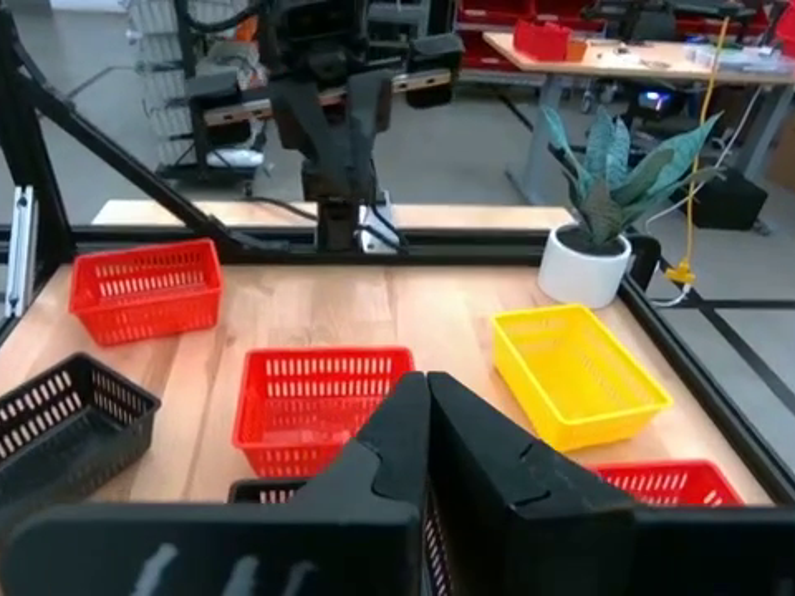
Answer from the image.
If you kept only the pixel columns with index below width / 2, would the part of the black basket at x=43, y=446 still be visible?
yes

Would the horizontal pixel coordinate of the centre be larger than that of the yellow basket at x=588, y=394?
no

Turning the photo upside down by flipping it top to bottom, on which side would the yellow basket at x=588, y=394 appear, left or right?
right

